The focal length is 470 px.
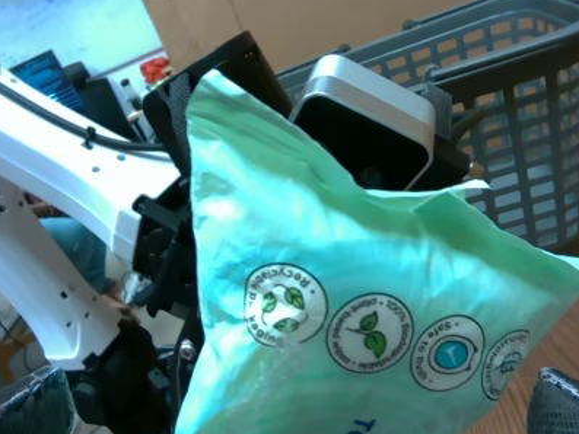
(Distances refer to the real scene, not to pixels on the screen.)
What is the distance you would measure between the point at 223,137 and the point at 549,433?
0.08 meters

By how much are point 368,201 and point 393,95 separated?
7.7cm

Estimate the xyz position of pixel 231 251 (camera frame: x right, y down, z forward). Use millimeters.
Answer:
(-9, 6, 77)

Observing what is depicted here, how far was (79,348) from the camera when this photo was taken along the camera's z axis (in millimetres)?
431

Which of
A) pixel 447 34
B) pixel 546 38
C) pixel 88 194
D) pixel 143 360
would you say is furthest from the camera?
pixel 447 34

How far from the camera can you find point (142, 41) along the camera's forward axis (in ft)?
11.32

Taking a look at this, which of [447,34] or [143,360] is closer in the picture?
[143,360]

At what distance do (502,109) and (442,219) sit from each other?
1.359 ft

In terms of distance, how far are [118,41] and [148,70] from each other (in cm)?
35.3

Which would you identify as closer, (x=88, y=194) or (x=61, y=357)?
(x=88, y=194)

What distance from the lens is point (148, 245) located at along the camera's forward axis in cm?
27.8

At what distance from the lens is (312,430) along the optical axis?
86 millimetres

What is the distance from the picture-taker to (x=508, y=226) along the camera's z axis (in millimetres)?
509

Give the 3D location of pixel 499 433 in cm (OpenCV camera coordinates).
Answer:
(18.4, 19.0, 40.7)

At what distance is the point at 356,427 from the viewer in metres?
0.09

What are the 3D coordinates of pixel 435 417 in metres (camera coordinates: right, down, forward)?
(0.027, 0.037, 0.085)

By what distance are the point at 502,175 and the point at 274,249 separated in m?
0.46

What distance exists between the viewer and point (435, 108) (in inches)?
5.95

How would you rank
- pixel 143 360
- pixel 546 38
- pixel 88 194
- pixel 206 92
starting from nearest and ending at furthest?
pixel 206 92 < pixel 88 194 < pixel 546 38 < pixel 143 360

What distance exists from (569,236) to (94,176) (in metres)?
0.49

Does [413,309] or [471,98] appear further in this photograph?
[471,98]

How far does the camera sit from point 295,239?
0.07m

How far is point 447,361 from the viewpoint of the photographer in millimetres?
80
